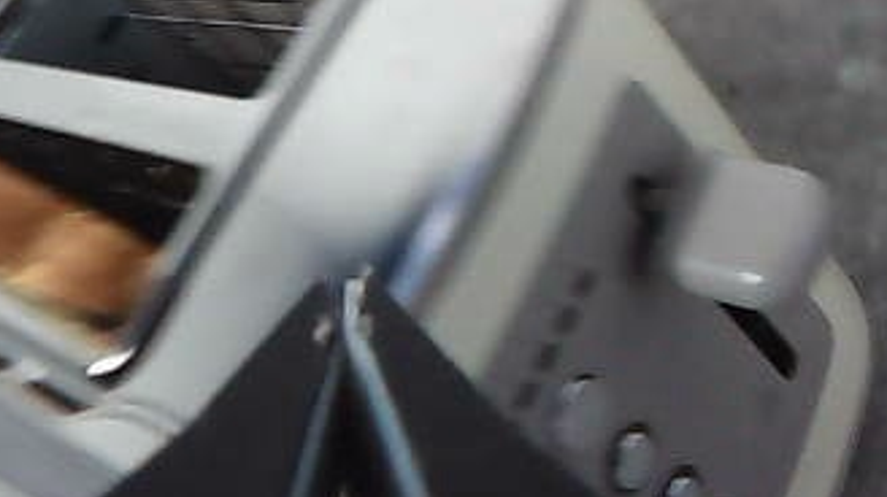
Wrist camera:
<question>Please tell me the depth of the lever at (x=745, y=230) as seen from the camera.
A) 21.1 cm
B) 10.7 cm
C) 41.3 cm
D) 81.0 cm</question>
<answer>A</answer>
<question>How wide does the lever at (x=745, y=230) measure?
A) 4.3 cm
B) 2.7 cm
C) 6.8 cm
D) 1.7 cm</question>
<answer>B</answer>
